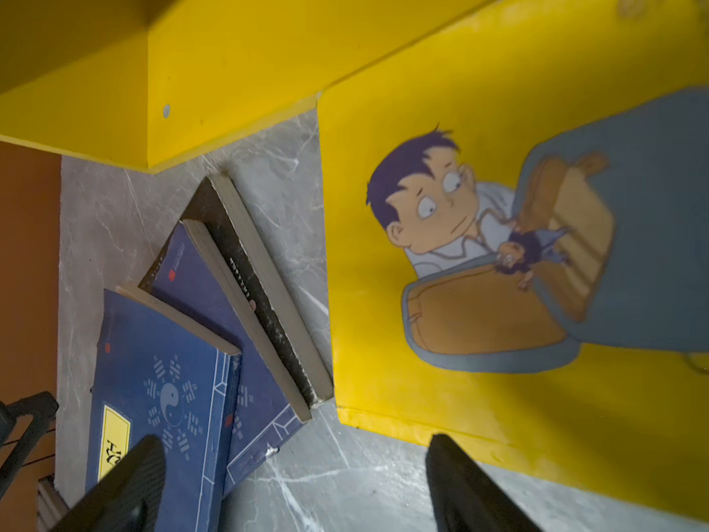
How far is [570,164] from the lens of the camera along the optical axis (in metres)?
0.114

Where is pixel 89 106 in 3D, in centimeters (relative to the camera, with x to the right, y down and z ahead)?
(-19.4, -11.0, 21.5)

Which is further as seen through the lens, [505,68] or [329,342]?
[329,342]

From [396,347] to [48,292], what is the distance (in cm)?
52.9

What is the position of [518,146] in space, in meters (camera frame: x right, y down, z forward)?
(0.051, -0.036, 0.120)

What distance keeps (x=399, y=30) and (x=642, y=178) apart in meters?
0.100

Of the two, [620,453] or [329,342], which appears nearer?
[620,453]

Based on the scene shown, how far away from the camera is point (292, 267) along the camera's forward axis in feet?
0.621

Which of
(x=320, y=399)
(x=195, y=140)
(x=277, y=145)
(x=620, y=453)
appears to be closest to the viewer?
(x=620, y=453)

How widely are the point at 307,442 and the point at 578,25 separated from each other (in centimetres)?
19.3

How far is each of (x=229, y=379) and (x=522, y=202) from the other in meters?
0.148

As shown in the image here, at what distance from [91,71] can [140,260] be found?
0.146m

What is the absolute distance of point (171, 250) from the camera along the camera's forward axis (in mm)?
201

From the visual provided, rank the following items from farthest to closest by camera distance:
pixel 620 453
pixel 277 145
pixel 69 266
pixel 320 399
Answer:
pixel 69 266 > pixel 277 145 > pixel 320 399 > pixel 620 453

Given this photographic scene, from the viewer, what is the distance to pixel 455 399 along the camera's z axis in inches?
5.17

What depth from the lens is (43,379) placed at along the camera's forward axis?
42.5 cm

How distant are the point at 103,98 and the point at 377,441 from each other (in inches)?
11.21

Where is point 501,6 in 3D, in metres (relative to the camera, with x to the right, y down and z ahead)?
(0.046, -0.078, 0.118)

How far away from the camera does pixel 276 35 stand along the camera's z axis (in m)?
0.182

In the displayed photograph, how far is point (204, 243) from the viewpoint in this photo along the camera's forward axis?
191 millimetres

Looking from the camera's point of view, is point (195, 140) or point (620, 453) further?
point (195, 140)

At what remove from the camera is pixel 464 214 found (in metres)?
0.128

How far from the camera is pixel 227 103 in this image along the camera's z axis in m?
0.202
